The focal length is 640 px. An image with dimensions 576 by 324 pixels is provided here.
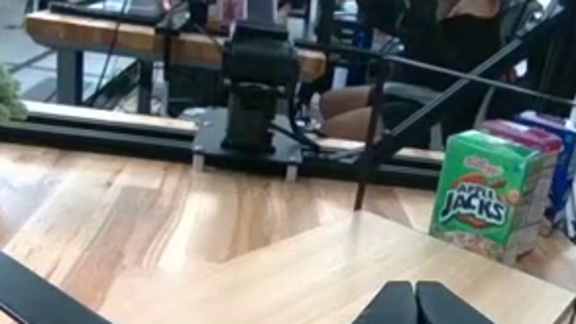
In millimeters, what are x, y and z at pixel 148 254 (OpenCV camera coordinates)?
(-114, 78, 543)

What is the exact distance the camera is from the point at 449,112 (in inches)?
30.62

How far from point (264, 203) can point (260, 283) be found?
10.51 inches

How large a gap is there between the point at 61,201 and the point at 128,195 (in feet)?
0.205

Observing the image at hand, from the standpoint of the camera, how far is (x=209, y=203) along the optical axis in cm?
66.7

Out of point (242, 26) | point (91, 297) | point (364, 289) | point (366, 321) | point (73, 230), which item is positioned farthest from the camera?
point (242, 26)

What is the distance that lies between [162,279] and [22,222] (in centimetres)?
15.2

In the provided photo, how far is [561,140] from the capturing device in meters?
0.604

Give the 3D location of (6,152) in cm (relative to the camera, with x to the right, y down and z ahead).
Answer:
(-30.2, -0.9, 72.9)

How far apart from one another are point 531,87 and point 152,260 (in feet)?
1.631

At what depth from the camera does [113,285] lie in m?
0.487

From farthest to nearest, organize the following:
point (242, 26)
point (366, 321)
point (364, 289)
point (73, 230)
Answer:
point (242, 26), point (73, 230), point (364, 289), point (366, 321)

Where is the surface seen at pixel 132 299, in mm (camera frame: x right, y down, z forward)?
(-110, 100, 469)

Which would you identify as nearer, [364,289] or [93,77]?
[364,289]

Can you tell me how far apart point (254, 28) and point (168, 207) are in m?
0.236

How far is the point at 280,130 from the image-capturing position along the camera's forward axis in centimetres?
82.3

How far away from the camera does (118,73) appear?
2.149m

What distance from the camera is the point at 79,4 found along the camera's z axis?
2040 millimetres

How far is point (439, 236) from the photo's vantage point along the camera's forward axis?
0.564 m

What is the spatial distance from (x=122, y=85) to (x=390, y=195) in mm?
1616

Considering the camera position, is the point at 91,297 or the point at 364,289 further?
the point at 91,297

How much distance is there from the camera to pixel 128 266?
0.520 meters

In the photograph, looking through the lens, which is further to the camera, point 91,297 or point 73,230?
point 73,230
